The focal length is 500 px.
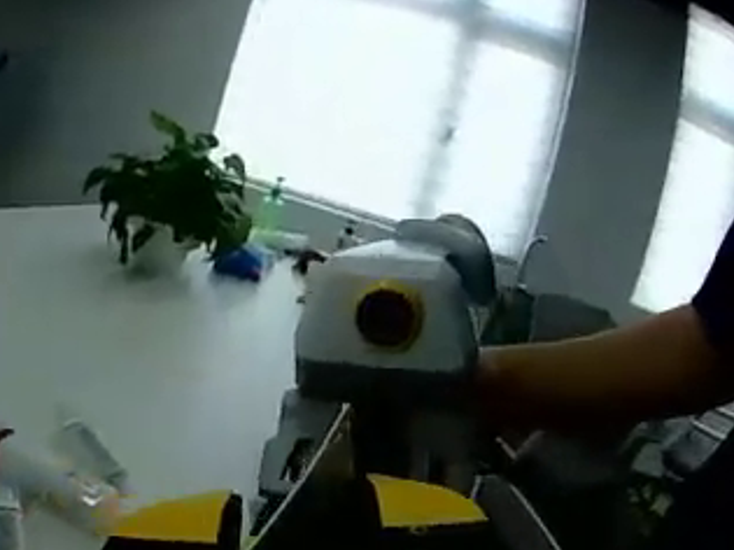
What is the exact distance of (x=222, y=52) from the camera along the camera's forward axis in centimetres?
247.0

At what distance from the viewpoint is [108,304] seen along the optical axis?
814mm

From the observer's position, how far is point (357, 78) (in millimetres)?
2450

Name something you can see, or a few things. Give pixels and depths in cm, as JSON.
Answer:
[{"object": "small spray bottle", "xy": [47, 467], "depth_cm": 33.6}, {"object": "potted plant", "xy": [173, 201], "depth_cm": 98.7}, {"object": "thin tube", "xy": [5, 539], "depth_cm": 25.4}]

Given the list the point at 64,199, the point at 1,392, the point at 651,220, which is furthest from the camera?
the point at 64,199

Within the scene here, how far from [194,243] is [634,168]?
2.26 meters

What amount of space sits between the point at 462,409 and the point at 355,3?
2.65m

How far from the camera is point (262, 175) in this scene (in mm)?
2589

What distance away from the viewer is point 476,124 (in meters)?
2.42

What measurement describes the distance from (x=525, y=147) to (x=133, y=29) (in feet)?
7.76

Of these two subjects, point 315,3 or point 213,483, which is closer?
point 213,483

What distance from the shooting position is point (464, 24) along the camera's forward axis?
2337 millimetres

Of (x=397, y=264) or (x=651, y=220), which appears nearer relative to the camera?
(x=397, y=264)

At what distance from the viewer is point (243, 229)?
1168 millimetres

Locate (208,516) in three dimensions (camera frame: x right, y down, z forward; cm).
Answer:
(-3.3, 5.4, 9.5)

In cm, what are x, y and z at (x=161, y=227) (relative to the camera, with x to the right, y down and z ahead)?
(-44.3, -10.3, 100.1)

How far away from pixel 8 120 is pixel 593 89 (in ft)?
12.03

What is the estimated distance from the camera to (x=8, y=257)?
0.83 metres
